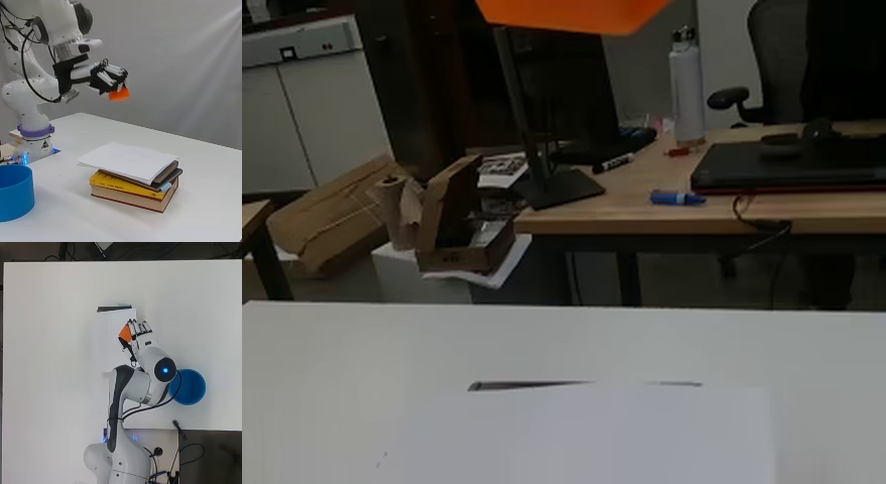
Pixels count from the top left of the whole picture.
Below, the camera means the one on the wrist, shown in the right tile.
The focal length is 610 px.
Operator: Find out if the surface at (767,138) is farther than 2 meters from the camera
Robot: nope
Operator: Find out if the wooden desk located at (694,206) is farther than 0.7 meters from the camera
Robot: yep
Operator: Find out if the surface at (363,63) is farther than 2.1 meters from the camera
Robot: yep
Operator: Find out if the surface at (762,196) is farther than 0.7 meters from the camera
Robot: yep
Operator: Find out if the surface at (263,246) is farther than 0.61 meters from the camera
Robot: yep
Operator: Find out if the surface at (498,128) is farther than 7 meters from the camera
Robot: nope
